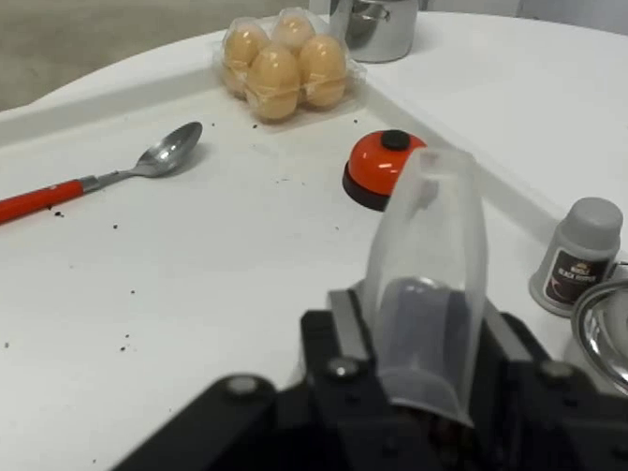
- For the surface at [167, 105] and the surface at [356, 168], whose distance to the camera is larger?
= surface at [167, 105]
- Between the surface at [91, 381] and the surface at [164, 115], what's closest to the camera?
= surface at [91, 381]
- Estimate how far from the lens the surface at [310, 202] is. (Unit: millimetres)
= 529
